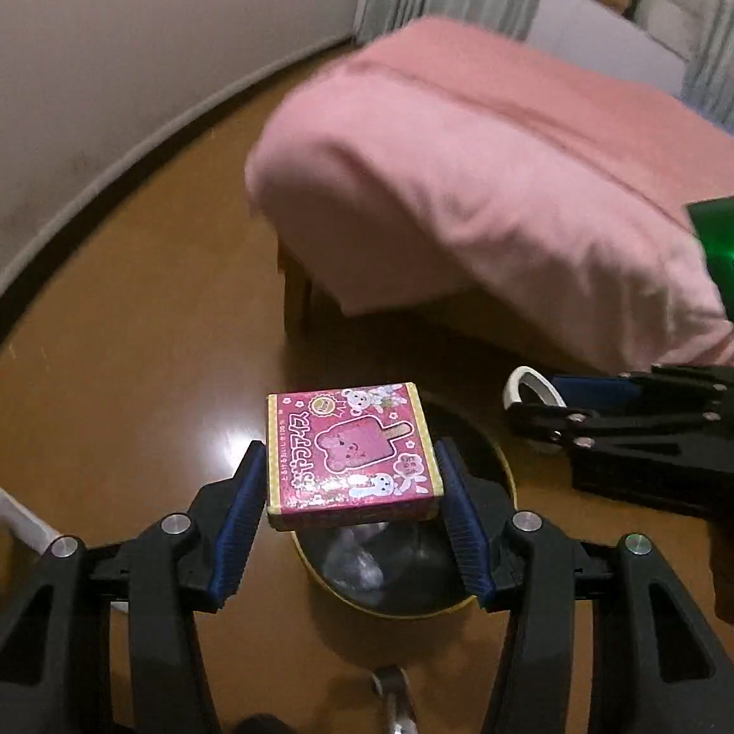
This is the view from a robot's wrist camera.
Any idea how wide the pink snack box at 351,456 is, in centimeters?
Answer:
Just about 4.9 centimeters.
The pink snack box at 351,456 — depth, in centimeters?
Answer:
Roughly 11.4 centimeters.
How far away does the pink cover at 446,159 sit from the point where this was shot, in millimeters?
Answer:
Close to 372 millimeters.
